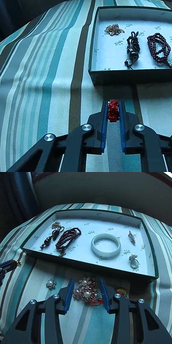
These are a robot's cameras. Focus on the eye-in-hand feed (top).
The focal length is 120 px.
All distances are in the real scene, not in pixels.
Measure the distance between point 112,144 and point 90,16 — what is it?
1.145ft

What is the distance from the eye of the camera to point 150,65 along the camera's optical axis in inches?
7.03

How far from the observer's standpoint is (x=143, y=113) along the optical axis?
0.145m

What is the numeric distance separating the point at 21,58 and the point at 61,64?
12.1 cm

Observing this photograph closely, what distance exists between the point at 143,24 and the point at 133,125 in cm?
26.5

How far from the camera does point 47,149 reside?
0.199 ft

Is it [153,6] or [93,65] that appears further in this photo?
[153,6]

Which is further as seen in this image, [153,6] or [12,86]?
[153,6]

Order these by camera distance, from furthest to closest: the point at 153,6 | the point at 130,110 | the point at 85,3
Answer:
the point at 85,3
the point at 153,6
the point at 130,110

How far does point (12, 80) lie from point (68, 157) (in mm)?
231

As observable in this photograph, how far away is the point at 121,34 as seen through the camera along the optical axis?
232 mm

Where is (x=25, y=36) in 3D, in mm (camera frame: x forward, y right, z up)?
(340, -208, 150)

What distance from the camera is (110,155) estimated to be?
0.422 feet

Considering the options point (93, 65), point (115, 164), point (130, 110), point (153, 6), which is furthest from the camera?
point (153, 6)

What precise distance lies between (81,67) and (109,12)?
173mm

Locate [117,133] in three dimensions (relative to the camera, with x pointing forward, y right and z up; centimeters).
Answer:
(14.1, 3.8, -6.0)

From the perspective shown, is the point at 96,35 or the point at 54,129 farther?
the point at 96,35

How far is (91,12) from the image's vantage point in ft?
1.131

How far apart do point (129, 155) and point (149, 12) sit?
31.8cm

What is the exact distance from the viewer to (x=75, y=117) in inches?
6.44

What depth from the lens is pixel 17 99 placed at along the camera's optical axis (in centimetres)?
19.9

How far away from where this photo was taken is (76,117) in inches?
6.41

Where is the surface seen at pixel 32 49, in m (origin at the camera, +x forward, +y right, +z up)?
(0.265, -0.132, 0.082)
